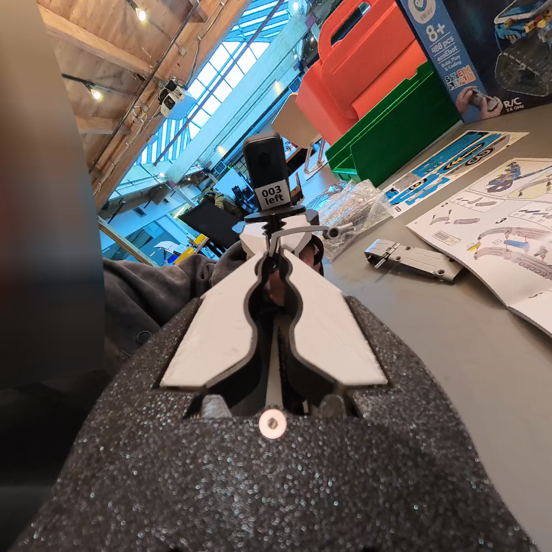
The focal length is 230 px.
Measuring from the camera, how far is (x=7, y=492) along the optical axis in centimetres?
18.1

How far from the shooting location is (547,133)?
10.22 inches

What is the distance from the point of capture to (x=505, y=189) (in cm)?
23.5

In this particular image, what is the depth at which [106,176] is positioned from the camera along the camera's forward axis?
470.6 centimetres

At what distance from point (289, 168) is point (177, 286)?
2971mm

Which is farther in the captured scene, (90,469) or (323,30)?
(323,30)

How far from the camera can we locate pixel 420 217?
1.021 ft

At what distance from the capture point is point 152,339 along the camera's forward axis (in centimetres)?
7.7

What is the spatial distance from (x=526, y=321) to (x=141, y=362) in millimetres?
222

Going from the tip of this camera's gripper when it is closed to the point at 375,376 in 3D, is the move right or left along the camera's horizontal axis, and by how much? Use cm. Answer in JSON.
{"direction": "right", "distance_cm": 2.9}

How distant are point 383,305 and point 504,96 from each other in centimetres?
35.8

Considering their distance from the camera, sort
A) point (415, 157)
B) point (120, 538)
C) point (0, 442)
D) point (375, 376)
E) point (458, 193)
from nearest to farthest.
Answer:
point (120, 538), point (375, 376), point (0, 442), point (458, 193), point (415, 157)

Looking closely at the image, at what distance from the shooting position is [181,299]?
1.353ft

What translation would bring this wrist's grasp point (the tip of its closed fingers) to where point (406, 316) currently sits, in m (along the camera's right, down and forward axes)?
(0.124, 0.053, 0.067)

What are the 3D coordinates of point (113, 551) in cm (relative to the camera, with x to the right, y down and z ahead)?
(-2.5, 4.3, 3.6)

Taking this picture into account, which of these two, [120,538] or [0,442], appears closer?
[120,538]

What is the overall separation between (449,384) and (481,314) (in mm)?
61

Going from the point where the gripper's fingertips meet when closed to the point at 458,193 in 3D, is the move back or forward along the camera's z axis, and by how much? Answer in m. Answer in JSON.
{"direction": "forward", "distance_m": 0.139}

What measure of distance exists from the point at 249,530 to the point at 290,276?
8.2cm

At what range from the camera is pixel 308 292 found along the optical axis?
9.7 cm

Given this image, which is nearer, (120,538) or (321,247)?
(120,538)

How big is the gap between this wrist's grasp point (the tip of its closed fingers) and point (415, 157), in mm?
467

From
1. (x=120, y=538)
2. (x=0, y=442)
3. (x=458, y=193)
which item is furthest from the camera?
(x=458, y=193)

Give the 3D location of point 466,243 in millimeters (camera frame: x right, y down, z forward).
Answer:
(170, -29, 206)

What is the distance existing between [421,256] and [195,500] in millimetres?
266

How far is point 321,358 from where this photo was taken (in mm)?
70

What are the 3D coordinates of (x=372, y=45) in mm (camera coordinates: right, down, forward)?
(228, -543, 545)
